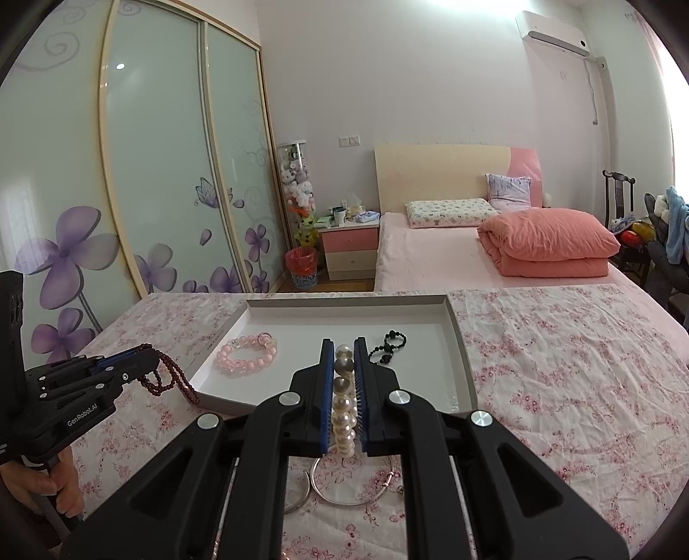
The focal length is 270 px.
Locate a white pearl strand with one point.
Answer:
(343, 405)

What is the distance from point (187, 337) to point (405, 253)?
1.191 m

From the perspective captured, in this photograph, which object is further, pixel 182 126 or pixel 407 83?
pixel 407 83

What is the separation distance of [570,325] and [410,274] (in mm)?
904

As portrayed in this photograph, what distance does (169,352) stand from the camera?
0.370 m

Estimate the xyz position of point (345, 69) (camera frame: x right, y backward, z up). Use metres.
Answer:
(0.014, -1.736, 1.783)

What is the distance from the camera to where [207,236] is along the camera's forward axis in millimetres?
1395

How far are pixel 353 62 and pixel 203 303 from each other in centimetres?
226.3

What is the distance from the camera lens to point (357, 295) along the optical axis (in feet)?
1.549

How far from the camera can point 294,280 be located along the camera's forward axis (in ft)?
7.064

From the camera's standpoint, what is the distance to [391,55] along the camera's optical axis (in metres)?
1.618

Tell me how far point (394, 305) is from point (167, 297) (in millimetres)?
565

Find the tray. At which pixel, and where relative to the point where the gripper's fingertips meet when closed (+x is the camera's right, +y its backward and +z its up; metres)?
[467,374], offset (0.126, -0.112, -0.062)

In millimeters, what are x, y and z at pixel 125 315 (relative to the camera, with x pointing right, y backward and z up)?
(-565, -512, -94)

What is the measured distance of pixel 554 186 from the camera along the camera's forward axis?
71.15 inches

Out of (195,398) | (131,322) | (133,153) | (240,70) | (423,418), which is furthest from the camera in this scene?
(240,70)

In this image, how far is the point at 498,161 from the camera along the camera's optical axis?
1789 millimetres

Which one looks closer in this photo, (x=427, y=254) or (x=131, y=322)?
(x=131, y=322)

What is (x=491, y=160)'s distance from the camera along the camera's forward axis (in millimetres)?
1803
